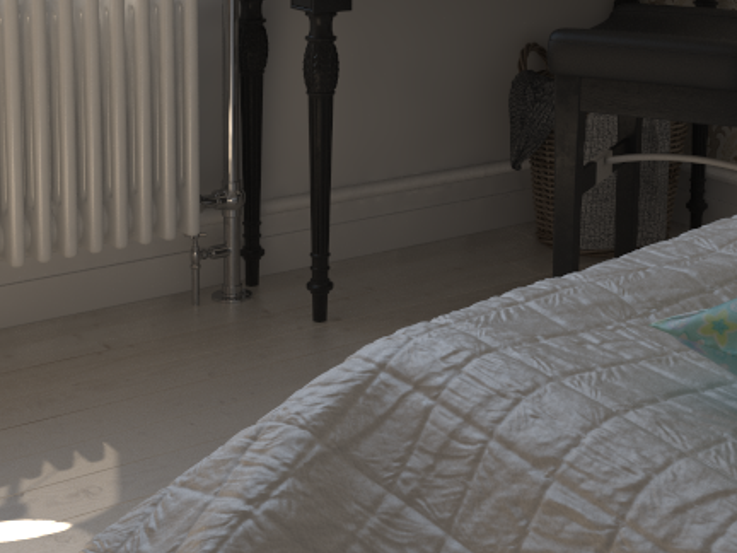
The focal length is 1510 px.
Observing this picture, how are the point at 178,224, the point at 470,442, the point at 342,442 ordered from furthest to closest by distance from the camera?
the point at 178,224, the point at 342,442, the point at 470,442

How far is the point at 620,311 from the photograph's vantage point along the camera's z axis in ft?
4.62

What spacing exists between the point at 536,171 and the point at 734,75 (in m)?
0.95

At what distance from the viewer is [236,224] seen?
9.79 ft

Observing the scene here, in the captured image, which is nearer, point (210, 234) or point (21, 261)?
point (21, 261)

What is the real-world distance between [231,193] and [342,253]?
386 millimetres

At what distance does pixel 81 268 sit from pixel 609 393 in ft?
6.13

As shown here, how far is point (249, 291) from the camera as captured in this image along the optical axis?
306 centimetres

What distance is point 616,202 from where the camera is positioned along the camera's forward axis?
9.77 feet

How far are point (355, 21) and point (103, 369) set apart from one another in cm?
92

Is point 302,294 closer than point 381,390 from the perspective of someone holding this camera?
No

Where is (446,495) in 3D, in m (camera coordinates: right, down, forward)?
(0.06, 0.17, 1.26)

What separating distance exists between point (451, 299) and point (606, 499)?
1.89 metres

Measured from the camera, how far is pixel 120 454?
7.74 ft

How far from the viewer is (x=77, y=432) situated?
8.00ft

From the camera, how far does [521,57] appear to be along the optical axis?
3.34 m

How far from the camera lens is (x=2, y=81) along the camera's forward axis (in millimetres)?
2633

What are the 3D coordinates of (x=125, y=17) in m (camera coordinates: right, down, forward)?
(-0.44, -0.47, 2.74)

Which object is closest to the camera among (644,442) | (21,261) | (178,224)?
(644,442)

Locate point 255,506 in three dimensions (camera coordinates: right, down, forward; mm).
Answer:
(-92, 187, 1316)

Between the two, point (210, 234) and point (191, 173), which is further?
point (210, 234)

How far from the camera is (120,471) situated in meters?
2.30

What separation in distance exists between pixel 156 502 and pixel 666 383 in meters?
0.49
